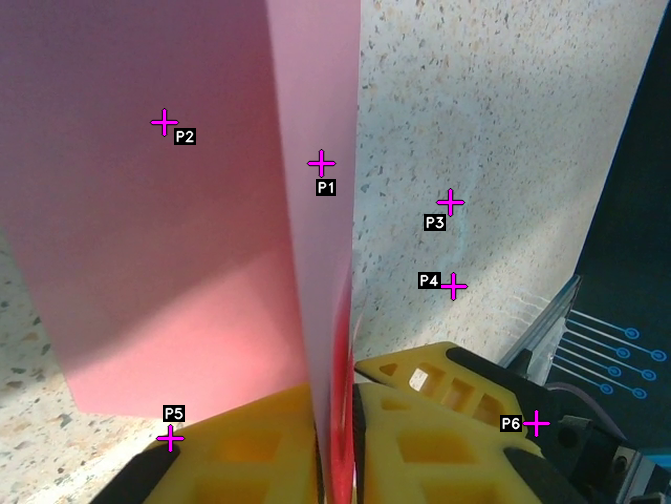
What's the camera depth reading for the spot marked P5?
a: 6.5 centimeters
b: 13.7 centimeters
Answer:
a
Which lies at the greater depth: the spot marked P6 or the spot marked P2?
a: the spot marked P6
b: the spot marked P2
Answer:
a
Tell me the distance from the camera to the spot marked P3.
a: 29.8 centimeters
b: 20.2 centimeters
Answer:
b
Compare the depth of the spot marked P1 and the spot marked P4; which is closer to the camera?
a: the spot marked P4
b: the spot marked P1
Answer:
b
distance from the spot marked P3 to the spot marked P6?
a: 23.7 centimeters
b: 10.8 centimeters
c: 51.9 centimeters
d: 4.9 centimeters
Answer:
b
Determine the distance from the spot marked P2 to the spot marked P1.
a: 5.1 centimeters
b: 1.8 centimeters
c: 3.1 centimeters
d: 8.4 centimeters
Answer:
a
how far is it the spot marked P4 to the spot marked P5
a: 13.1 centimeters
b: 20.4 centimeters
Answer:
b
